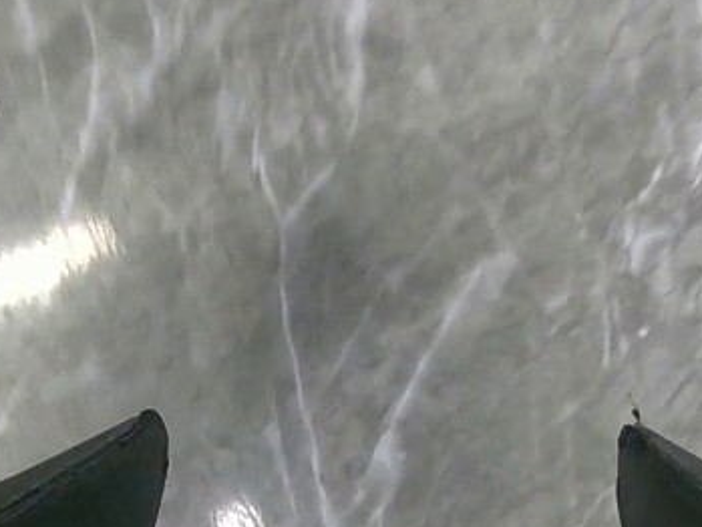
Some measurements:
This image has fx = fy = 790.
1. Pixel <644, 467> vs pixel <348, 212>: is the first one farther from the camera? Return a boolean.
false
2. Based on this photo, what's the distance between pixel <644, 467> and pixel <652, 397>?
21.3 cm
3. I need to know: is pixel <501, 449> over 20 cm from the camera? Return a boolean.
true
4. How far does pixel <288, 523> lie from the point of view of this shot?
28.4 cm
